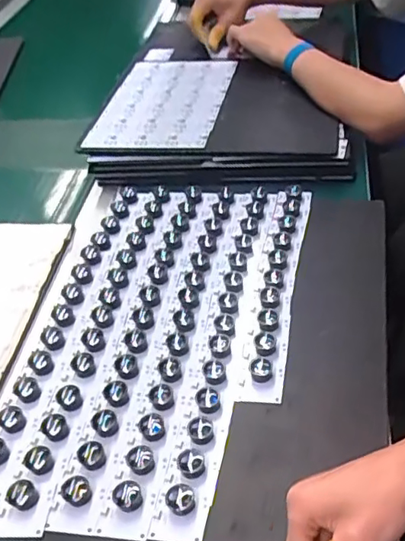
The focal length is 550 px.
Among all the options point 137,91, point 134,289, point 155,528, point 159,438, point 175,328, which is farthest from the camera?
point 137,91

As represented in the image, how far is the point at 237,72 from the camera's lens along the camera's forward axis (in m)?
0.94

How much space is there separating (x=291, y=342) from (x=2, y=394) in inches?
11.33

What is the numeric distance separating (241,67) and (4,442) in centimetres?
69.2

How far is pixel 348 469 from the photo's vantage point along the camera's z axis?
0.35 meters

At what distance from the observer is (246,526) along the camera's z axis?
418 mm

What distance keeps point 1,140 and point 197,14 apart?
0.39 metres

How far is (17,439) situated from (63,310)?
0.16 meters

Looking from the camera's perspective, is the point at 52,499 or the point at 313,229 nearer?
the point at 52,499

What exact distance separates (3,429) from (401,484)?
355mm

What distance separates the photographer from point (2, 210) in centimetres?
95.9

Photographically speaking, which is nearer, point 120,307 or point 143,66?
point 120,307

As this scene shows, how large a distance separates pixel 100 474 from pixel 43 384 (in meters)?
0.12

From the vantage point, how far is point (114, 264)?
67.1cm

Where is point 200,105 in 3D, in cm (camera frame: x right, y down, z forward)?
(0.0, -24.2, 87.9)

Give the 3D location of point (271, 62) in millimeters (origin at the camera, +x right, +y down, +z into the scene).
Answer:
(111, -322, 917)

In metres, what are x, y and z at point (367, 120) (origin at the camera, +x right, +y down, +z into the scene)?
(0.219, -0.195, 0.744)

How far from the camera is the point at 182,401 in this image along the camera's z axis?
0.51 metres

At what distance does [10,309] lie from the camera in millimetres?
643

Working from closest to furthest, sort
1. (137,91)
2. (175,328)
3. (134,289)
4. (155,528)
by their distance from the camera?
(155,528)
(175,328)
(134,289)
(137,91)

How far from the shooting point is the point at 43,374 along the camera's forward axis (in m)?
0.56

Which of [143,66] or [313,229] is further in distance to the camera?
[143,66]

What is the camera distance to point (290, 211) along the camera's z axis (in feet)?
2.30
